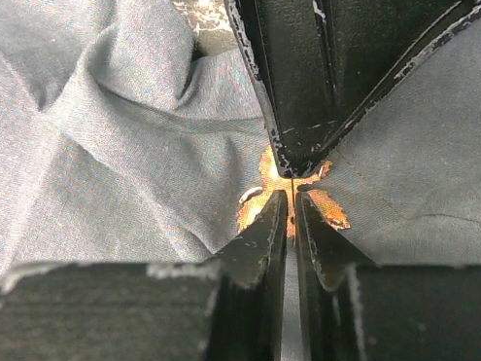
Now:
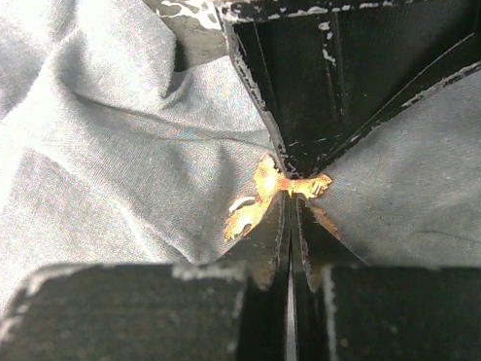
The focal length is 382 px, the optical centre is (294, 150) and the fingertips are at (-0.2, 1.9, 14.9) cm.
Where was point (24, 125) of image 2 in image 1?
[60, 114]
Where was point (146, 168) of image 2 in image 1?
[163, 156]
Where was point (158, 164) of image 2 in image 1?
[174, 153]
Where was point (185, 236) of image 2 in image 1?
[202, 221]
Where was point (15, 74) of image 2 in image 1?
[69, 68]
